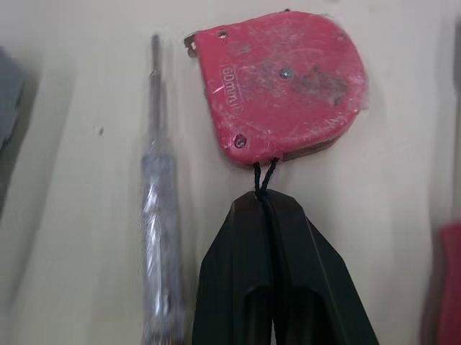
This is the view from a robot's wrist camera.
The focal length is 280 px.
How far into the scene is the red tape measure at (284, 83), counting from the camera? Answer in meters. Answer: roughly 0.103 m
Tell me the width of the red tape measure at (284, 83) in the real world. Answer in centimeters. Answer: roughly 6.0 cm
